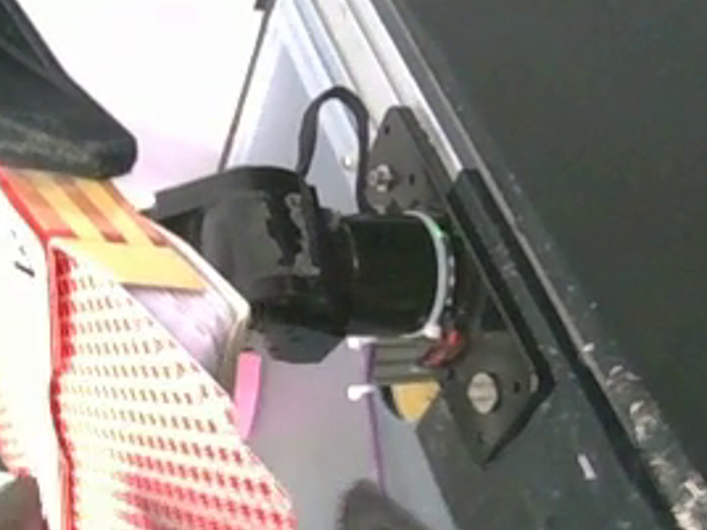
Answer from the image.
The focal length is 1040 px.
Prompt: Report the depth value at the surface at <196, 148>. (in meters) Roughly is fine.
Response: 0.86 m

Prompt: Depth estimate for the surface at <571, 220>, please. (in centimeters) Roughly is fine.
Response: 46 cm

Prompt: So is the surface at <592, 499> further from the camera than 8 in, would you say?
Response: Yes

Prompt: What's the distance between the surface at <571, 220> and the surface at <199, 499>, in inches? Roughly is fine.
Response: 14 in

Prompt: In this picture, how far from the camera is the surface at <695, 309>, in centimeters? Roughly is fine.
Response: 39 cm

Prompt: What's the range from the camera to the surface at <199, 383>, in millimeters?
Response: 127 mm

